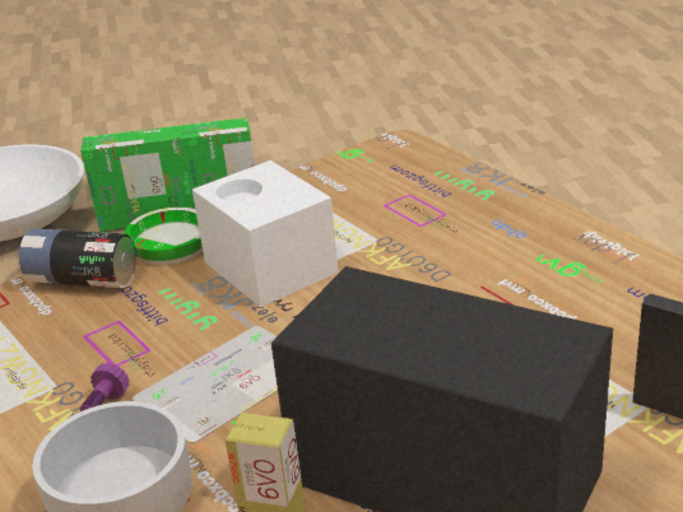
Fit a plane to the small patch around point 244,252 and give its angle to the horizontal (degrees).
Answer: 90
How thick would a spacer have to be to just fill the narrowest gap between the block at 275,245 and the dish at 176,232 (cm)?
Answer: 0.8
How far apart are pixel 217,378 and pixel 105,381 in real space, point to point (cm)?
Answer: 5.8
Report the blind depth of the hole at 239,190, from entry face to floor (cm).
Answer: 0.9
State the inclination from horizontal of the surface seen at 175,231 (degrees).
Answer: 0
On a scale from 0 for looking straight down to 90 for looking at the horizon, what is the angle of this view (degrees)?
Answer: 58
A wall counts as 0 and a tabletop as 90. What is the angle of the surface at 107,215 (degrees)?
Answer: 0
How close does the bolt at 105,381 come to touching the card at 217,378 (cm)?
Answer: 0.5
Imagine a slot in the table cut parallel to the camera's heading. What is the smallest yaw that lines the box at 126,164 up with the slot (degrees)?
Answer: 85
